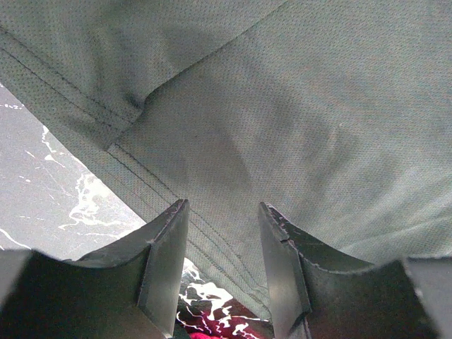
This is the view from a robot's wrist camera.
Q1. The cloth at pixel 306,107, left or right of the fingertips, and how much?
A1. Right: 4.2cm

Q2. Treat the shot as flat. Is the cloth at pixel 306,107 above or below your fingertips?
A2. Above

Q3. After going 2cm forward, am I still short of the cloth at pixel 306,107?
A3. Yes

